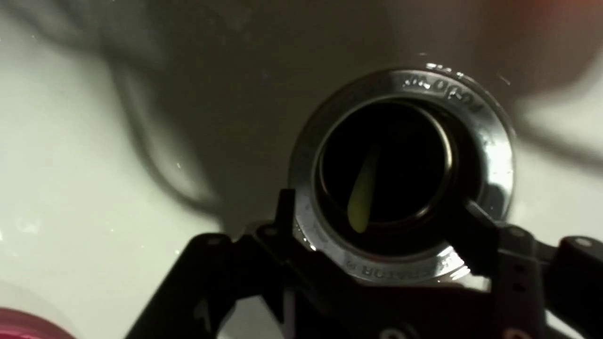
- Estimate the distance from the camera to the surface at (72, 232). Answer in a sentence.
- Along the camera's viewing axis, the surface at (72, 232) is 18.0 cm out.
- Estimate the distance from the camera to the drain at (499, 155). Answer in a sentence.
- Along the camera's viewing axis, the drain at (499, 155) is 17.3 cm out.
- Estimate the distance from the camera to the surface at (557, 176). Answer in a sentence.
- Along the camera's viewing axis, the surface at (557, 176) is 17.4 cm out.
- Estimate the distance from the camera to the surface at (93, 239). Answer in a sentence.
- Along the camera's viewing axis, the surface at (93, 239) is 18.1 cm out.
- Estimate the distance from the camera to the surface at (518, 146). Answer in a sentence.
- Along the camera's viewing axis, the surface at (518, 146) is 17.2 cm out.
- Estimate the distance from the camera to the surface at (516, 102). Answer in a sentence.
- Along the camera's viewing axis, the surface at (516, 102) is 16.7 cm out.
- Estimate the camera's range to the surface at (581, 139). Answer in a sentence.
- The estimated depth of the surface at (581, 139) from the camera is 16.9 cm.
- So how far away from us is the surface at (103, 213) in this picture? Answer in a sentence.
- The z-distance from the camera to the surface at (103, 213) is 17.8 cm.
